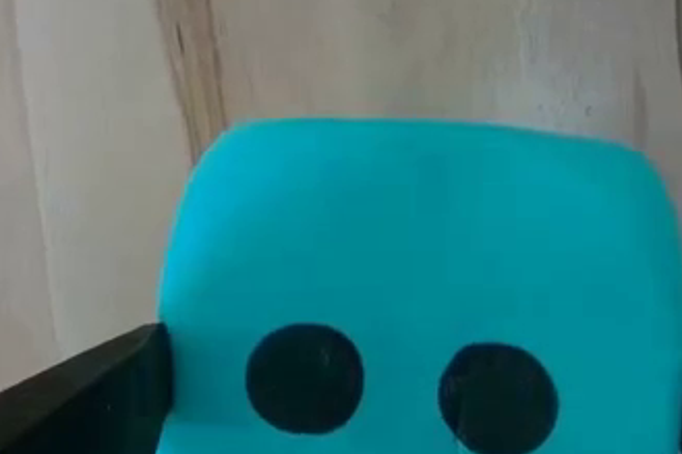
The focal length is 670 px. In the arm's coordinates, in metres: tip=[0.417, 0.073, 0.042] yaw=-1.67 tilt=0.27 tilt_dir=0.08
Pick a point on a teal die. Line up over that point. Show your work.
Teal die: pixel (417, 396)
Going straight down, the gripper lands at: (418, 346)
Gap right in the image ≈ 0.000 m
Gap up in the image ≈ -0.008 m
Image right, in the arm's axes = (cos(yaw), sin(yaw)) = (cos(-1.67), sin(-1.67)) = (-0.099, -0.995)
Image up, in the arm's axes = (-sin(yaw), cos(yaw)) = (0.995, -0.099)
Move = gap right × image right + gap up × image up = 0.000 × (-0.099, -0.995) + (-0.008) × (0.995, -0.099) = (-0.008, 0.001) m
Target = tip + move = (0.417, 0.073) + (-0.008, 0.001) = (0.409, 0.074) m
Length of the move = √((-0.008)² + 0.001²) = 0.008 m
Lined up before moving (within 0.02 m)? 0.008 < 0.02, so yes
